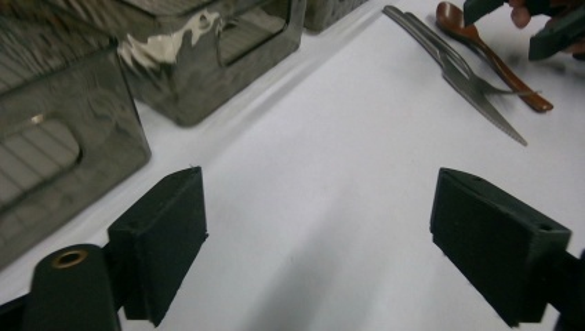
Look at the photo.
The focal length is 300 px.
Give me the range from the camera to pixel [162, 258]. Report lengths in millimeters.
roughly 72 mm
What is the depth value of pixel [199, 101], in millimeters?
roughly 197 mm
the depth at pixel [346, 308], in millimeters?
roughly 147 mm
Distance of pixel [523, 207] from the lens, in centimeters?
roughly 7.1 cm
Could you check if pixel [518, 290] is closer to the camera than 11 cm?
yes
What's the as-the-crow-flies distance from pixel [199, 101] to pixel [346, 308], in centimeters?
roughly 15.2 cm
